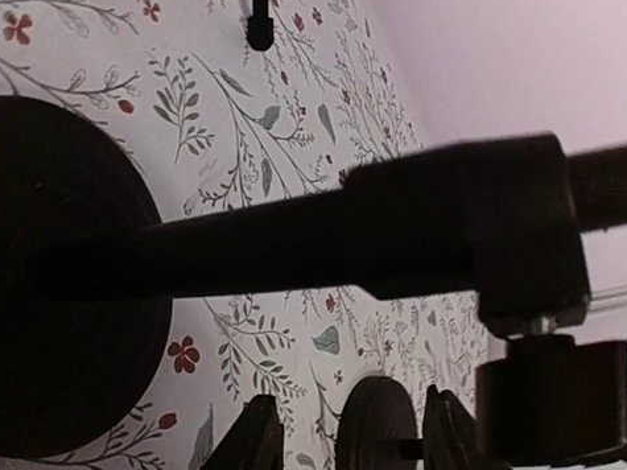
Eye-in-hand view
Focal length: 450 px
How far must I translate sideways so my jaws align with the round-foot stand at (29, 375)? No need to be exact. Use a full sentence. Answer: The side offset from the fingertips to the round-foot stand at (29, 375) works out to 9 centimeters to the left.
